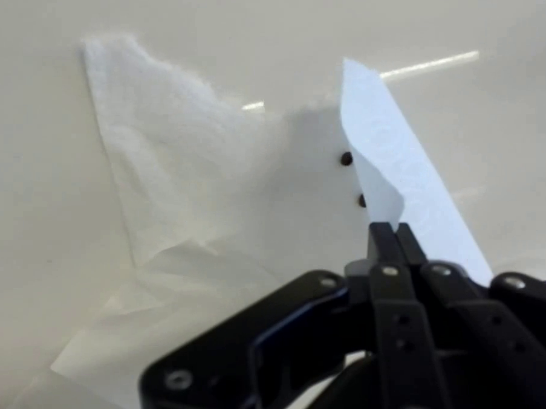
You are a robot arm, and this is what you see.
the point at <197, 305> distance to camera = 0.277 m
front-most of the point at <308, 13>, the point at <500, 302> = the point at <500, 302>
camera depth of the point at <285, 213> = 0.270 m
